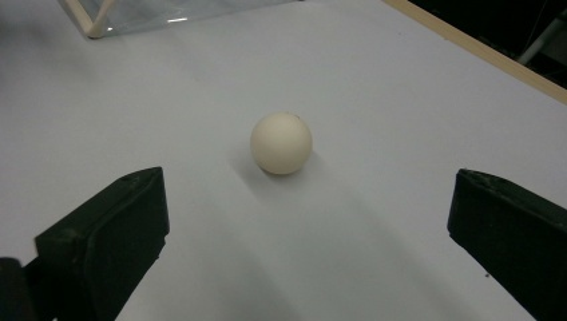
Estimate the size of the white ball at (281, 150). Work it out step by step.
Real size: about 3.9 cm
Opposite edges: (281, 113), (281, 175)
Size in the image = 175 - 113 = 62 px
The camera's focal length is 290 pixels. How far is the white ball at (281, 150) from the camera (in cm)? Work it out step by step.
Distance = focal length * real size / size in the image = 290 * 3.9 / 62 = 18.2 cm
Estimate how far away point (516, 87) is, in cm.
30.2
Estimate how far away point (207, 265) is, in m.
0.153
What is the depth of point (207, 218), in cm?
16.9
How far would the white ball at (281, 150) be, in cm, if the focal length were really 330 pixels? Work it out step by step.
Distance = focal length * real size / size in the image = 330 * 3.9 / 62 = 20.8 cm
